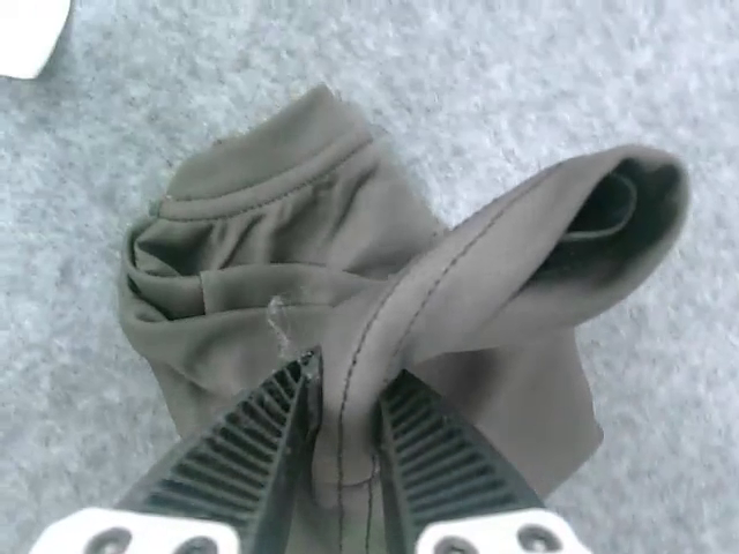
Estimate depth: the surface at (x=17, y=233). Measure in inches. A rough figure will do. 7 in
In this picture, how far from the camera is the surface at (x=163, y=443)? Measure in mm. 195 mm
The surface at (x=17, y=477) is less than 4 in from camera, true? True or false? False
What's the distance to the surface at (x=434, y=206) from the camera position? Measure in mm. 207 mm
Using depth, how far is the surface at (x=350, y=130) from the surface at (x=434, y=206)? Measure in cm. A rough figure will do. 5 cm
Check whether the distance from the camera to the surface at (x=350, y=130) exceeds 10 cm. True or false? True
